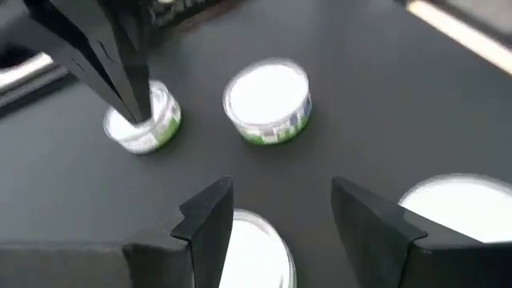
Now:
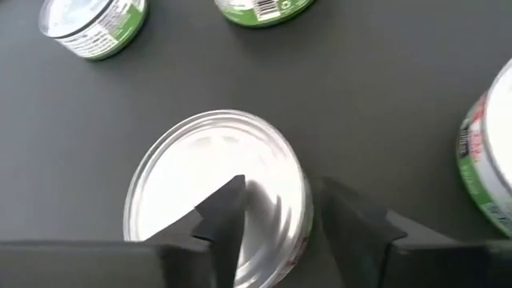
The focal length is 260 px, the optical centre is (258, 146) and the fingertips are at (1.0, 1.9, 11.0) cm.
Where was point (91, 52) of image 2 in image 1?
[140, 149]
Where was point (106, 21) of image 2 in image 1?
[154, 130]
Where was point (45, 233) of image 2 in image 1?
out of view
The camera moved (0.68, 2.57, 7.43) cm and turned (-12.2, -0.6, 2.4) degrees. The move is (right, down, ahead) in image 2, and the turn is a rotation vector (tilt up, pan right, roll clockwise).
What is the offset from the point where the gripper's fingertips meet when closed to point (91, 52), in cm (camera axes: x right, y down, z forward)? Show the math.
Same point in image 1: (140, 149)
Lens distortion: small
With the camera's turn undone = (140, 149) rotated by (12.2, 0.6, -2.4) degrees = (140, 98)
Parallax in x = 140 − 91 = 49 px
Pixels from centre = 140 − 258 = -118 px
Depth = (focal length × move right − pixels from centre × move ahead) ÷ parallax = (260 × 0.68 − (-118) × 7.43) ÷ 49 = (176.8 − (-876.74)) ÷ 49 = 1053.54 ÷ 49 = 21.5 cm
Right of the camera ≈ -14.0 cm
Down from the camera ≈ -7.9 cm
Offset = (right, down, depth) − fingertips = (-14.0, -7.9, 21.5) − (1.0, 1.9, 11.0) = (-15.0, -9.8, 10.5) cm
Is that point where the fingertips would close? no
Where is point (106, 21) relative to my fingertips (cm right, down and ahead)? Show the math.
Same point in image 1: (154, 130)
Lens distortion: small
With the camera's turn undone = (154, 130) rotated by (12.2, 0.6, -2.4) degrees = (152, 78)
Parallax in y = 78 − 21 = 57 px
Pixels from centre = 78 − 146 = -68 px
Depth = (focal length × move down − pixels from centre × move ahead) ÷ parallax = (260 × 2.57 − (-68) × 7.43) ÷ 57 = (668.2 − (-505.24)) ÷ 57 = 1173.44 ÷ 57 = 20.6 cm
Right of the camera ≈ -12.2 cm
Down from the camera ≈ -10.0 cm
Offset = (right, down, depth) − fingertips = (-12.2, -10.0, 20.6) − (1.0, 1.9, 11.0) = (-13.2, -11.9, 9.6) cm
Is that point where the fingertips would close? no
